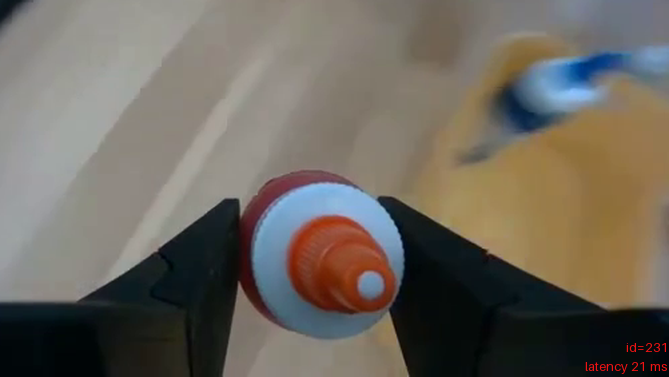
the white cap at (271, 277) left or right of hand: left
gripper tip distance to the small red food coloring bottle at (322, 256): 40 mm
